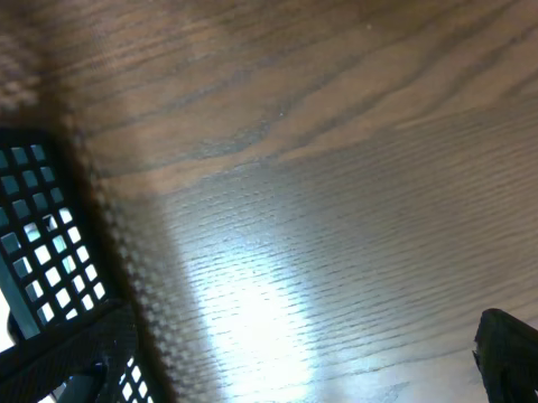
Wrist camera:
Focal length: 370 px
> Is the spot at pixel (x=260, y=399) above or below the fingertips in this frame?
Below
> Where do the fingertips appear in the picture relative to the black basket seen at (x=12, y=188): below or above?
Below
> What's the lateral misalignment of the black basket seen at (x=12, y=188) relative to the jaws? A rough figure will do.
Left 14 cm
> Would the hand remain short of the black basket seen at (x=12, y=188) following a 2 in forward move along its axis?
Yes
